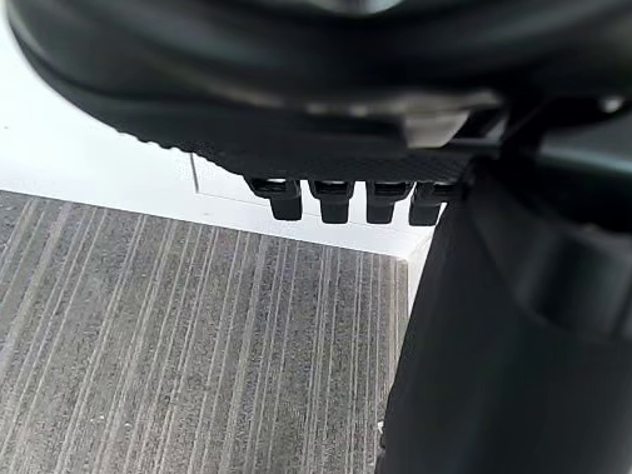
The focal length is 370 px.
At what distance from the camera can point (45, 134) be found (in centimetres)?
53.7

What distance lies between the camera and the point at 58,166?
1.959ft

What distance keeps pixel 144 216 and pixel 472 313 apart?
0.697 meters

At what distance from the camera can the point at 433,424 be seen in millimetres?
62

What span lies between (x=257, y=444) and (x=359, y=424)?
160 mm

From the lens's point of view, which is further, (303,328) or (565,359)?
(303,328)

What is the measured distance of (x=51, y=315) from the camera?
58.6 cm

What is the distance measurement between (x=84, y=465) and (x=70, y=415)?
6.9 cm

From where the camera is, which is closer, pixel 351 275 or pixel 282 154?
pixel 282 154

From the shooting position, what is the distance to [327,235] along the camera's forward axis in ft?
2.244

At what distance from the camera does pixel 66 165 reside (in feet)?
1.939

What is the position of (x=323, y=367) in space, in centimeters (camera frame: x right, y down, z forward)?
(1.3, 21.6, 61.4)

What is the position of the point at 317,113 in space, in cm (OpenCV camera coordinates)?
(0.0, -1.8, 5.5)

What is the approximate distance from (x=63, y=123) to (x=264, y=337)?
1.306ft

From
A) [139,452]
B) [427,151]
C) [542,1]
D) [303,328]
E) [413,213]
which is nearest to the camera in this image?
[542,1]

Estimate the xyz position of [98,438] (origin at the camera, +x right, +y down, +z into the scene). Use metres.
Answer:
(-0.295, 0.275, 0.527)

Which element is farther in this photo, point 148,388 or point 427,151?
point 148,388

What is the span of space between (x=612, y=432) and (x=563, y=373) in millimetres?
10

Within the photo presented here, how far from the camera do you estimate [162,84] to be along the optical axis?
0.056m

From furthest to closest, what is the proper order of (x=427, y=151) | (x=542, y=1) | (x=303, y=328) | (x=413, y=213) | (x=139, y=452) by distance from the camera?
1. (x=303, y=328)
2. (x=139, y=452)
3. (x=413, y=213)
4. (x=427, y=151)
5. (x=542, y=1)

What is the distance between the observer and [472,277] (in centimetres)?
5.7

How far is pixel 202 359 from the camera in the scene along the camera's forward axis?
0.591 meters
